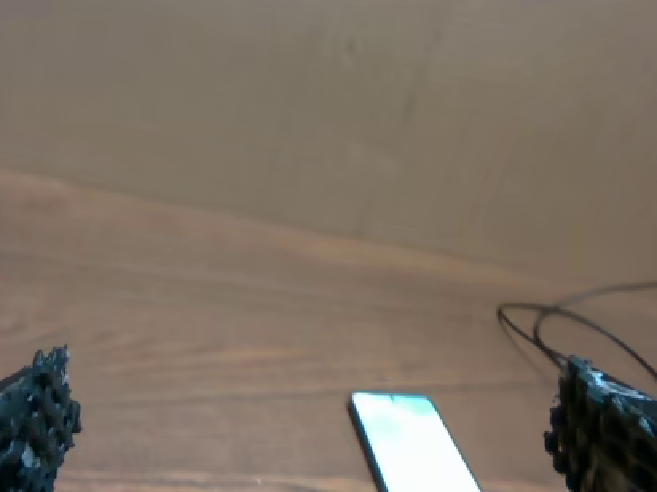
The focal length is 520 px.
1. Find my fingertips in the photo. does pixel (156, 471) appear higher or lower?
In the photo, pixel (156, 471) appears lower than the fingertips.
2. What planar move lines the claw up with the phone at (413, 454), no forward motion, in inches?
Needs 2.7 in to the right and 9.7 in down to point at the phone at (413, 454).
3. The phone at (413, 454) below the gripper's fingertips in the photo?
Yes.
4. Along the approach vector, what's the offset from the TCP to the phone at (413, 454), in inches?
The phone at (413, 454): 7.1 in.
